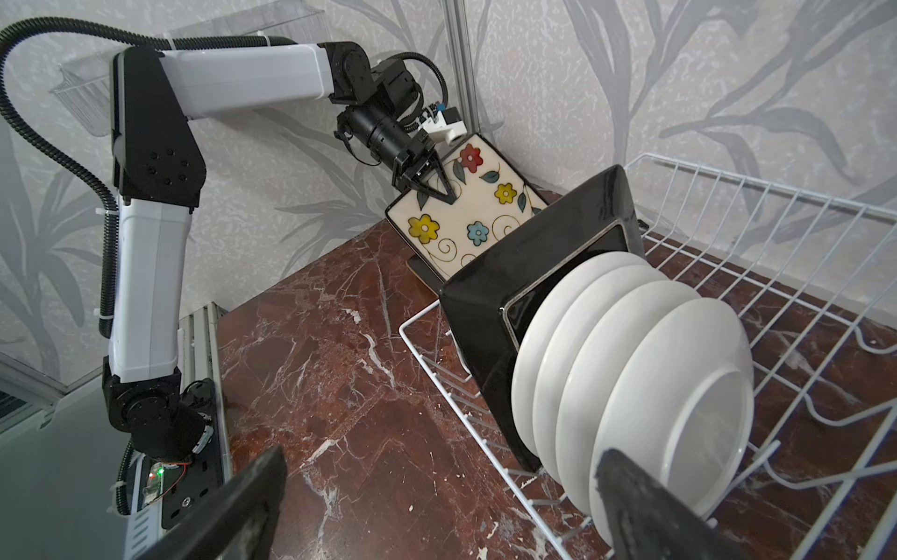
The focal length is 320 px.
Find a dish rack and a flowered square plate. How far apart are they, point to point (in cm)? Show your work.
Dish rack: pixel (783, 228), depth ≈ 41.8 cm
Flowered square plate: pixel (450, 232), depth ≈ 50.9 cm
Gap across the image ≈ 43.9 cm
Depth gap = 50.9 - 41.8 = 9.1 cm
Total distance = √(gap across the image² + depth gap²) = √(43.9² + 9.1²) = 44.8 cm
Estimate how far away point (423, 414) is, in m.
0.41
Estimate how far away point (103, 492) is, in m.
0.44
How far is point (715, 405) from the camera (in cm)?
22.3
